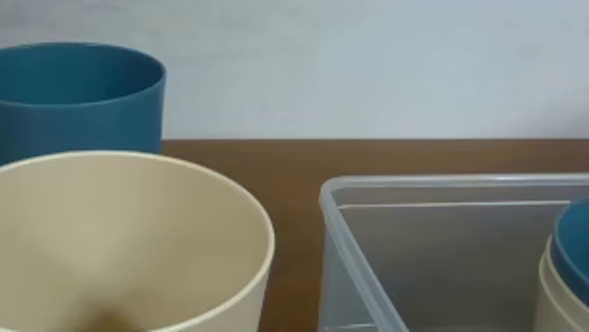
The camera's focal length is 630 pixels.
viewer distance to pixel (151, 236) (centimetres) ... 20.2
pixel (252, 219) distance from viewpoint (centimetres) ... 17.5
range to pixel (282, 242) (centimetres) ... 47.1
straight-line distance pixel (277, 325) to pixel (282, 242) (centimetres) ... 9.6
